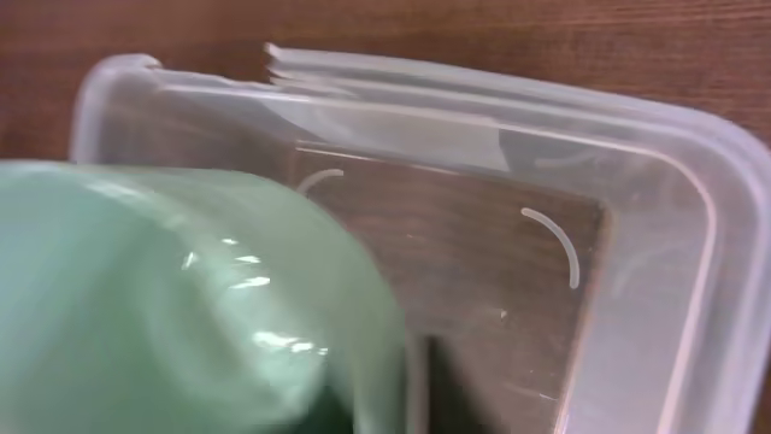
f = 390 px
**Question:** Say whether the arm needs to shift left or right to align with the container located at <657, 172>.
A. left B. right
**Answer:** B. right

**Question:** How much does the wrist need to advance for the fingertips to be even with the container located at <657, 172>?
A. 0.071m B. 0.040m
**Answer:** A. 0.071m

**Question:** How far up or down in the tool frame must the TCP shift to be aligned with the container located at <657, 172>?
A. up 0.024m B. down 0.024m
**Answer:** A. up 0.024m

